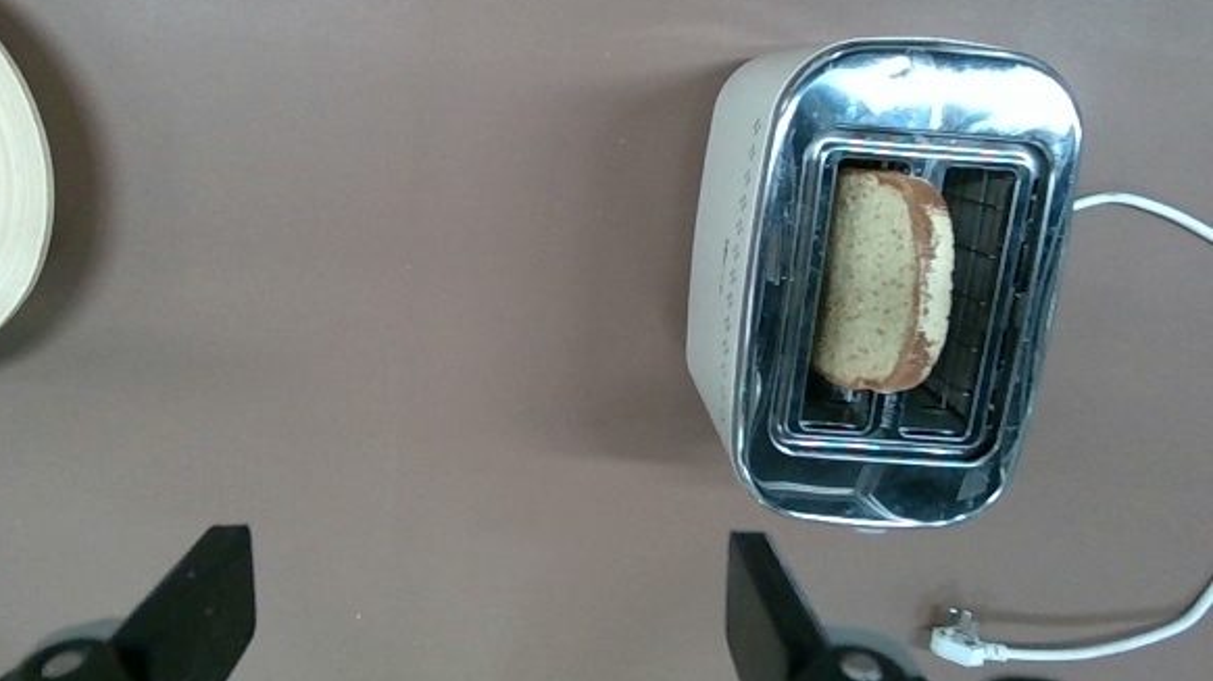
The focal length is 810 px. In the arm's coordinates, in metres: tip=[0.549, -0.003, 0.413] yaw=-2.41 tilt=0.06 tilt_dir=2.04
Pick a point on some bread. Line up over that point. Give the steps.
Bread: at (882, 325)
Where the gripper would land: (539, 237)
Gap right in the picture ≈ 0.161 m
Gap up in the picture ≈ -0.010 m
Picture right, in the arm's axes = (cos(yaw), sin(yaw)) = (cos(-2.41), sin(-2.41)) = (-0.744, -0.668)
Picture up, in the arm's axes = (-sin(yaw), cos(yaw)) = (0.668, -0.744)
Move = gap right × picture right + gap up × picture up = 0.161 × (-0.744, -0.668) + (-0.010) × (0.668, -0.744) = (-0.126, -0.100) m
New position = tip + move = (0.549, -0.003) + (-0.126, -0.100) = (0.423, -0.103) m
Length of the move = √((-0.126)² + (-0.100)²) = 0.161 m
Lined up already (within 0.02 m)? 0.161 ≥ 0.02, so no
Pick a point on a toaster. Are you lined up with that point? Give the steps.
Toaster: at (974, 117)
Where the gripper would land: (539, 237)
Gap right in the picture ≈ 0.209 m
Gap up in the picture ≈ 0.084 m
Picture right, in the arm's axes = (cos(yaw), sin(yaw)) = (cos(-2.41), sin(-2.41)) = (-0.744, -0.668)
Picture up, in the arm's axes = (-sin(yaw), cos(yaw)) = (0.668, -0.744)
Move = gap right × picture right + gap up × picture up = 0.209 × (-0.744, -0.668) + 0.084 × (0.668, -0.744) = (-0.099, -0.202) m
New position = tip + move = (0.549, -0.003) + (-0.099, -0.202) = (0.450, -0.205) m
Length of the move = √((-0.099)² + (-0.202)²) = 0.225 m
Lined up (within 0.02 m)? 0.225 ≥ 0.02, so no
